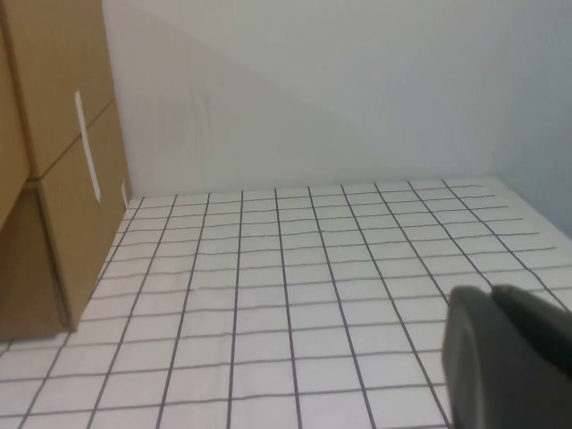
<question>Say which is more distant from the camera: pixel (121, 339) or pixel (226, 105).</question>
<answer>Pixel (226, 105), by depth.</answer>
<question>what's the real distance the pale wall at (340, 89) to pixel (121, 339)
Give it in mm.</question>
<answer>My estimate is 438 millimetres.</answer>
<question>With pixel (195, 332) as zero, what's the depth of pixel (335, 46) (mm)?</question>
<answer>by 238 millimetres</answer>
